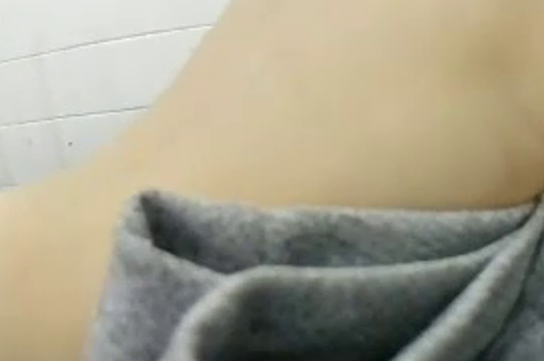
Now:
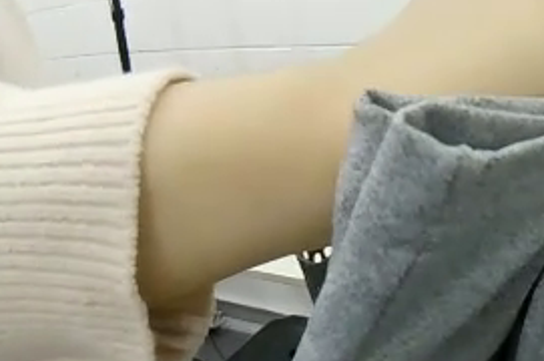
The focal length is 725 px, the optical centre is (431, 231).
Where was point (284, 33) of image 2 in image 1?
[96, 100]
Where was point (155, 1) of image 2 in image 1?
out of view
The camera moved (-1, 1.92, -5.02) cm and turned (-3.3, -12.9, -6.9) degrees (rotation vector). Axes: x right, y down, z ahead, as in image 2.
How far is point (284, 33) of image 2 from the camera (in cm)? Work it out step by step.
Same point in image 1: (96, 100)
Lens distortion: too large to triangulate
Estimated depth ≈ 190.9 cm
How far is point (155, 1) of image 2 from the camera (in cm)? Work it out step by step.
Same point in image 1: out of view, so can't triangulate
Estimated depth ≈ 203.9 cm
